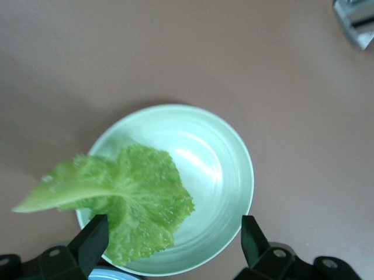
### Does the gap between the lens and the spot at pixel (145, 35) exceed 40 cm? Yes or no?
No

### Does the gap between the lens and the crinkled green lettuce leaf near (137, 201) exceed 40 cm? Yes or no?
No

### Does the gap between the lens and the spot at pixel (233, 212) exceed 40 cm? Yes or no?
No

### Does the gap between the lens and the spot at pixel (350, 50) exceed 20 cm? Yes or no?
Yes

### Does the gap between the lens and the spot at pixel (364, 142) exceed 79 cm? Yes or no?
No

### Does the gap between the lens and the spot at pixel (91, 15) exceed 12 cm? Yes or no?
Yes

